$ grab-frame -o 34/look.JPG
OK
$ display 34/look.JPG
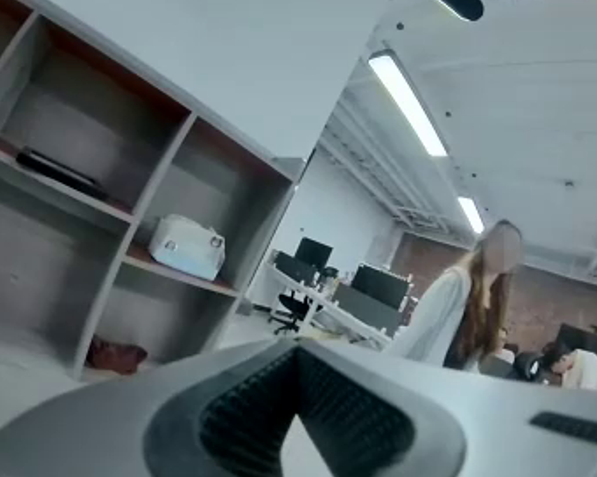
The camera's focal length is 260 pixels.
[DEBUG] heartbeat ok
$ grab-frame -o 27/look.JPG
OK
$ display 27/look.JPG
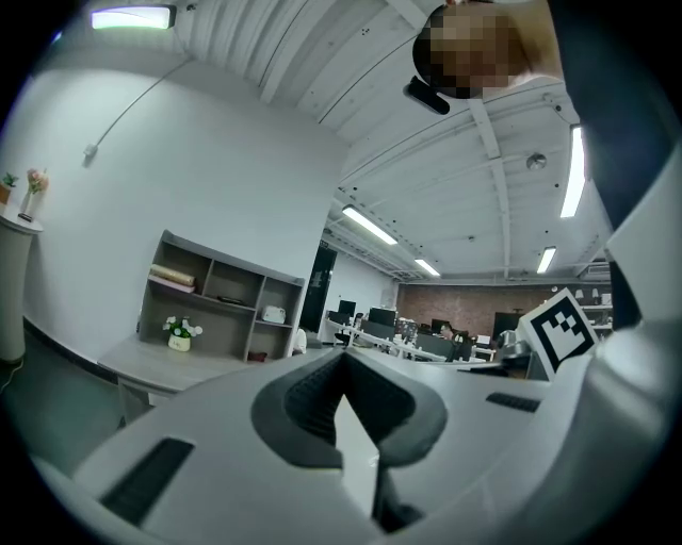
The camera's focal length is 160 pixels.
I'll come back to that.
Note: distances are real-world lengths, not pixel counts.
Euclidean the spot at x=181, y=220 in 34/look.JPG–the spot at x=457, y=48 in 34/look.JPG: 2.12 m
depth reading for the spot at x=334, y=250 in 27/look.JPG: 4.60 m
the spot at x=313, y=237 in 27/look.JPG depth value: 1.23 m
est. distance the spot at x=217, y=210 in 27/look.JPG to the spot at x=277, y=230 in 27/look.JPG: 0.41 m
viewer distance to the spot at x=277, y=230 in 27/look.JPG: 1.04 m
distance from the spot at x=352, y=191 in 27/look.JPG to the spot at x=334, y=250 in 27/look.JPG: 2.44 m
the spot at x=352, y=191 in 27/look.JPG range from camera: 2.26 m
